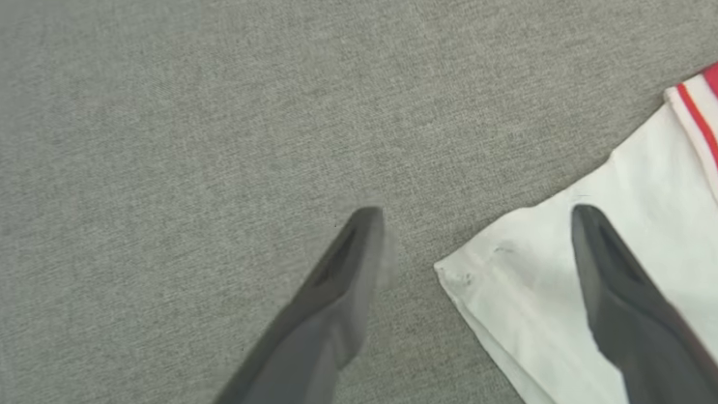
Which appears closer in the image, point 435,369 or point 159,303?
point 435,369

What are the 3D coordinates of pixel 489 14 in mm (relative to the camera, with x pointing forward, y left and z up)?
(189, -54, 79)

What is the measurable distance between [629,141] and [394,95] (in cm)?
9.5

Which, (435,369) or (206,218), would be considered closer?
(435,369)

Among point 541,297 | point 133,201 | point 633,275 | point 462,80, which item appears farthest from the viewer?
point 133,201

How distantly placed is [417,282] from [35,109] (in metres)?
0.18

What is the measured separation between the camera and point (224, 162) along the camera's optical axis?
201mm

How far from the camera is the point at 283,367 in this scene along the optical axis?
73 mm

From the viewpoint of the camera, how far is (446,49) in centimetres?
19.0

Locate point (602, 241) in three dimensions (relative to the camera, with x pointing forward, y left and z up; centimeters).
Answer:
(8.4, -4.7, -0.8)

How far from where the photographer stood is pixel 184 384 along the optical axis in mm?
191

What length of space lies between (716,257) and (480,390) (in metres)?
0.10

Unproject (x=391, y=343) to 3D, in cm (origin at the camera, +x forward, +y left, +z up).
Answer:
(17.6, -1.2, -5.2)

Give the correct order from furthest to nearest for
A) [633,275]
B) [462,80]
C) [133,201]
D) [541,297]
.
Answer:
[133,201] → [462,80] → [541,297] → [633,275]

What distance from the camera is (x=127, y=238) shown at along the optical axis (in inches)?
8.10

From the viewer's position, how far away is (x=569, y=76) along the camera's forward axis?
17.6 cm

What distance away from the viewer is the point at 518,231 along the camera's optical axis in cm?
17.0

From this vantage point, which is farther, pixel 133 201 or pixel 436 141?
pixel 133 201

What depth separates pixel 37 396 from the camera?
20.6 centimetres

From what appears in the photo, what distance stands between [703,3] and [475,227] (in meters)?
0.14

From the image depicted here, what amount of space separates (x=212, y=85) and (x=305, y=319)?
0.15 meters

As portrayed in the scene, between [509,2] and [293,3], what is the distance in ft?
0.30

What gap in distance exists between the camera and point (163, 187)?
0.21 m
